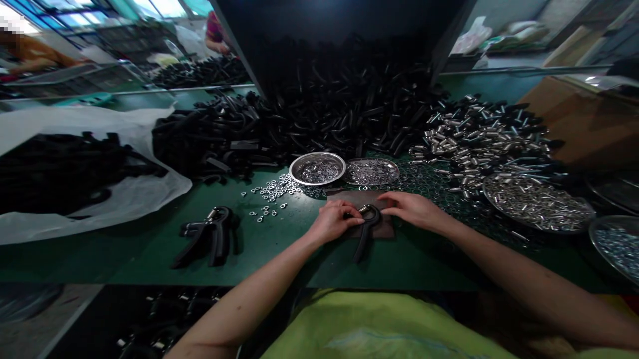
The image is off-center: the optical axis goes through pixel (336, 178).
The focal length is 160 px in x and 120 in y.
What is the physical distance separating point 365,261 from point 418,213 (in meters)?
0.175

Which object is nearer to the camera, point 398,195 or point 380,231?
point 398,195

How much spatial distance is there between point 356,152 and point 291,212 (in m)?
0.313

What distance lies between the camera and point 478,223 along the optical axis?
1.158 feet

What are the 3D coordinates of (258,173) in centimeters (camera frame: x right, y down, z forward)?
(-25.6, -2.3, 51.3)

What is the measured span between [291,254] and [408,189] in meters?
0.342

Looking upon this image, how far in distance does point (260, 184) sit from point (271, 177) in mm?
44

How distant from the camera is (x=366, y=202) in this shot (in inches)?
15.13

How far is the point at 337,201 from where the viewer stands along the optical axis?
0.340 metres

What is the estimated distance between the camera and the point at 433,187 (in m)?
0.422

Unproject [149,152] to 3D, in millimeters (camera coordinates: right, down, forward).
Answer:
(-566, -107, 473)

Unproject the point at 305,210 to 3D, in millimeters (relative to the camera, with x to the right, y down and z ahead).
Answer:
(-80, 109, 408)

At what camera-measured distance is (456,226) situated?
235mm

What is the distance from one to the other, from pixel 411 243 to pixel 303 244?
232 mm

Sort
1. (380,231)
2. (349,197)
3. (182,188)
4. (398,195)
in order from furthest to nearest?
(182,188) > (349,197) > (380,231) > (398,195)

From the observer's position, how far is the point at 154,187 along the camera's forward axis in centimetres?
50.0

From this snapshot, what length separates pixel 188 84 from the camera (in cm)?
112.8

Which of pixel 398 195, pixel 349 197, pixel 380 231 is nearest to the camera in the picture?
pixel 398 195

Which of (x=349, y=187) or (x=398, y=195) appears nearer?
(x=398, y=195)

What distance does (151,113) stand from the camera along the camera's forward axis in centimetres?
47.5

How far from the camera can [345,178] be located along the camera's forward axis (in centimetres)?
46.1

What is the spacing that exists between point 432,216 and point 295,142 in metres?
0.471
